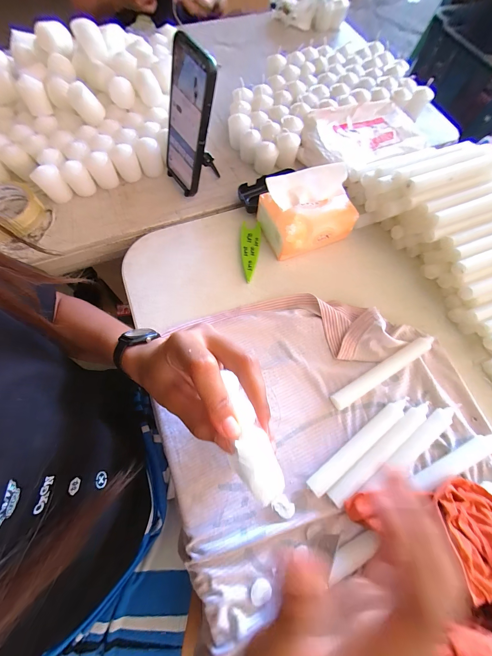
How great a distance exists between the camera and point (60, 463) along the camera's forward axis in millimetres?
231

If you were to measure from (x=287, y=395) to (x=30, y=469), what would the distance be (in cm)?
25.5

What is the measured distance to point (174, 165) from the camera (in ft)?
1.344

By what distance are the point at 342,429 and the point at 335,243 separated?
0.923 ft

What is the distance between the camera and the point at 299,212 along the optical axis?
0.353 m

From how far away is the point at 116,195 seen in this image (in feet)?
1.391

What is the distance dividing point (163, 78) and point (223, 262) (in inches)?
14.10

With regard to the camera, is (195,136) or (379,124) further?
(379,124)

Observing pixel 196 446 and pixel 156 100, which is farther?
pixel 156 100

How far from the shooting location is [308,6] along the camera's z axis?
2.076ft

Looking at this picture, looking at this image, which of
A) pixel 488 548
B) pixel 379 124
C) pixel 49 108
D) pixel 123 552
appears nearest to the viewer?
pixel 488 548

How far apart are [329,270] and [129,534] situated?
0.459m

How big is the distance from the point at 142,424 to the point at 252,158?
1.609 ft

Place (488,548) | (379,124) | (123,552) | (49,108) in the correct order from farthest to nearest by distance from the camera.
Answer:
(379,124) > (49,108) > (123,552) > (488,548)

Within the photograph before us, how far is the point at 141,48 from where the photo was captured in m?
0.463

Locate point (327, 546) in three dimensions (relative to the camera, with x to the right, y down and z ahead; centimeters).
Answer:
(8.1, 21.9, 25.3)

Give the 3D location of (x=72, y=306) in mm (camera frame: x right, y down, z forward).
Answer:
(-226, -29, 330)

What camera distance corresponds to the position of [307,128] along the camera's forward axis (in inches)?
17.35

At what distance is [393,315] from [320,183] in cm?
22.2

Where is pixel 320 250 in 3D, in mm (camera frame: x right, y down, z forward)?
(118, -123, 404)

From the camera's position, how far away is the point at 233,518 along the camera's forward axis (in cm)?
27.3

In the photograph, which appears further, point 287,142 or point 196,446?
point 287,142

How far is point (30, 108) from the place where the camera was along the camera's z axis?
41.6 centimetres
